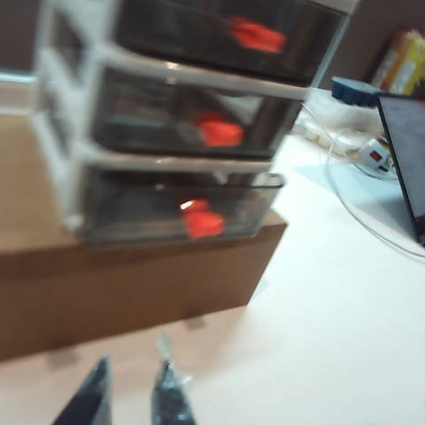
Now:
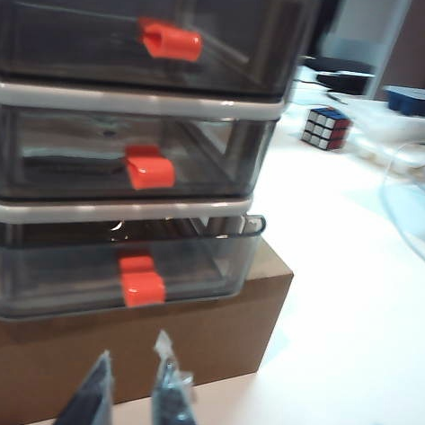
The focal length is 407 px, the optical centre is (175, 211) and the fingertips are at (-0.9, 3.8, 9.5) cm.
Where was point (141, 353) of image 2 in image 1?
[174, 284]
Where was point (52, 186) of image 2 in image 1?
[144, 141]
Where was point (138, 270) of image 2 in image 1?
[198, 210]
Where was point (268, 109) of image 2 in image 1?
[298, 91]
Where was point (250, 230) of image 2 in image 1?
[270, 185]
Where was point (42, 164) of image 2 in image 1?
[132, 123]
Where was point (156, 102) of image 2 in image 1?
[234, 80]
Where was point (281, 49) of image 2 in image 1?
[310, 47]
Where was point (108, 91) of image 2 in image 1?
[203, 68]
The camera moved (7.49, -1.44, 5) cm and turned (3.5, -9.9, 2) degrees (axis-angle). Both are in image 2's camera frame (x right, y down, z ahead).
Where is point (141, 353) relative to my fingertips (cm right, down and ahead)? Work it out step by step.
Same point in image 1: (174, 284)
Lens distortion: small
Corrected for the turn = (174, 284) rotated by (-3.5, 9.9, -2) degrees = (249, 310)
Disparity in x = 249 - 141 = 108 px
Pixels from centre = 249 - 175 = 74 px
Depth = (focal length * move right - pixels from centre * move ahead) / disparity = (407 * 7.49 - 74 * 5) / 108 = (3048.43 - 370) / 108 = 2678.43 / 108 = 24.8 cm
Right of the camera = (x - centre x) * depth / focal length = (141 - 175) * 24.8 / 407 = -2.1 cm
Down from the camera = (y - centre y) * depth / focal length = (353 - 211) * 24.8 / 407 = 8.7 cm
Offset = (right, down, depth) - fingertips = (-2.1, 8.7, 24.8) - (-0.9, 3.8, 9.5) = (-1.2, 4.9, 15.3) cm
Between the fingers? no
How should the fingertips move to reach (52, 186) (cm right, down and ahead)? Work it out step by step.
Same point in image 1: (144, 141)
Lens distortion: small
Corrected for the turn = (144, 141) rotated by (-3.5, 9.9, -2) degrees = (212, 166)
Disparity in x = 212 - 52 = 160 px
Pixels from centre = 212 - 175 = 37 px
Depth = (focal length * move right - pixels from centre * move ahead) / disparity = (407 * 7.49 - 37 * 5) / 160 = (3048.43 - 185) / 160 = 2863.43 / 160 = 17.9 cm
Right of the camera = (x - centre x) * depth / focal length = (52 - 175) * 17.9 / 407 = -5.4 cm
Down from the camera = (y - centre y) * depth / focal length = (186 - 211) * 17.9 / 407 = -1.1 cm
Offset = (right, down, depth) - fingertips = (-5.4, -1.1, 17.9) - (-0.9, 3.8, 9.5) = (-4.5, -4.9, 8.4) cm
Between the fingers? no
